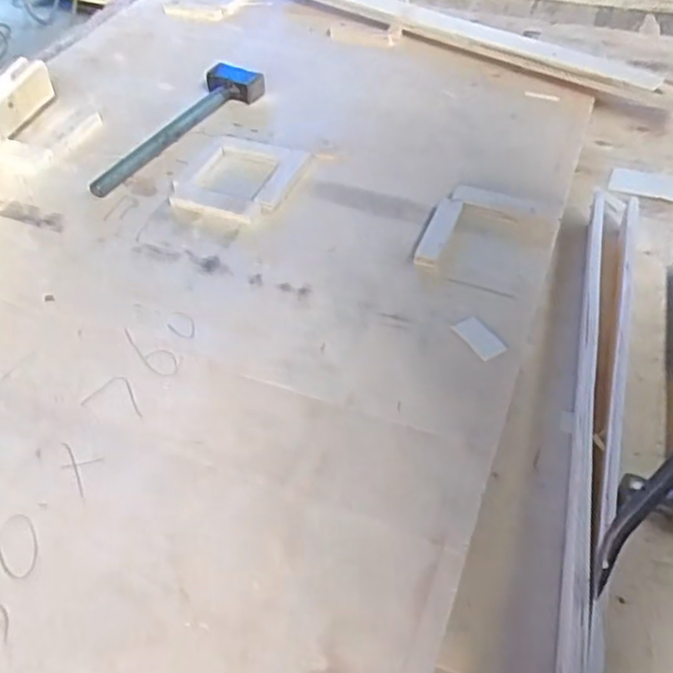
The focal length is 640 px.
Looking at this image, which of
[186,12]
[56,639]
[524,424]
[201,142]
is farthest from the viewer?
[186,12]

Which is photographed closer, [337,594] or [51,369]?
[337,594]

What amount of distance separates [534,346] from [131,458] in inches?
16.05

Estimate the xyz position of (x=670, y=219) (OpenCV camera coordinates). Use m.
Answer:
(0.426, -0.149, 0.804)

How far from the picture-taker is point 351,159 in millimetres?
854

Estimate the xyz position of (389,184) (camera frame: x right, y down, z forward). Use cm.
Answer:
(6.9, -19.5, 81.8)

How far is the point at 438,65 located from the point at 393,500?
75.6cm

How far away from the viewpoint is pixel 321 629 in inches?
18.39

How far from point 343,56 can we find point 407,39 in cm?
11.8

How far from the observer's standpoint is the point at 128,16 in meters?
1.19

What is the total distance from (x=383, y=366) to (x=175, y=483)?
221 millimetres

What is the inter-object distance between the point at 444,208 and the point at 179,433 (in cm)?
40.4

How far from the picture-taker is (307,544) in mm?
509

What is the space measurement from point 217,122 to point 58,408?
489 mm

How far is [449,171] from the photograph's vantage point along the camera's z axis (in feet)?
2.79

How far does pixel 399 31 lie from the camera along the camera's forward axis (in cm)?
107.4

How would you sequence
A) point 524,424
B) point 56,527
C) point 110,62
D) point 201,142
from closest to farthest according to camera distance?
point 56,527
point 524,424
point 201,142
point 110,62

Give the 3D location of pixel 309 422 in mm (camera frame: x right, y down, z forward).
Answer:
(-24, 79, 588)

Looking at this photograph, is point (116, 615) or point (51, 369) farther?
point (51, 369)

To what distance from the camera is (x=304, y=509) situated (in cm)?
52.9

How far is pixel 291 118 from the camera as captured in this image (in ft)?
2.98

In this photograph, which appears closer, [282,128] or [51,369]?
[51,369]

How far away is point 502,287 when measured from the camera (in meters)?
0.70
